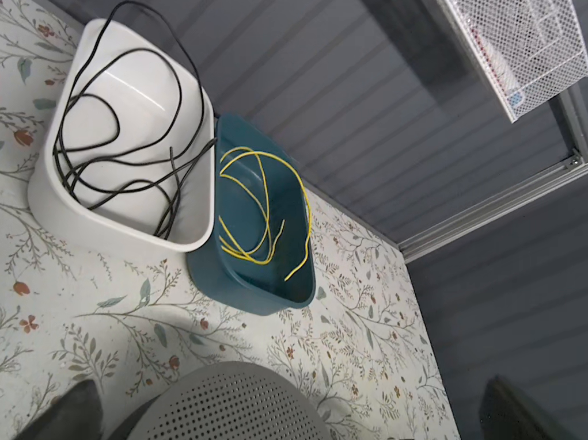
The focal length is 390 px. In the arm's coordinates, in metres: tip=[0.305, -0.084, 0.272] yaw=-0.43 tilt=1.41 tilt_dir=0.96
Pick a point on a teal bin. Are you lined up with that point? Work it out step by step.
Teal bin: at (242, 284)
Going straight down, the gripper lands: below the image
Error right in the image ≈ 0.136 m
Error up in the image ≈ 0.195 m
Image right, in the arm's axes = (cos(yaw), sin(yaw)) = (cos(-0.43), sin(-0.43)) = (0.909, -0.417)
Image up, in the arm's axes = (-sin(yaw), cos(yaw)) = (0.417, 0.909)
Move = error right * image right + error up * image up = 0.136 * (0.909, -0.417) + 0.195 * (0.417, 0.909) = (0.205, 0.121) m
New position = tip + move = (0.305, -0.084) + (0.205, 0.121) = (0.510, 0.037) m
Distance to move = sqrt(0.205^2 + 0.121^2) = 0.238 m
Lined up (within 0.02 m)? 0.238 >= 0.02, so no
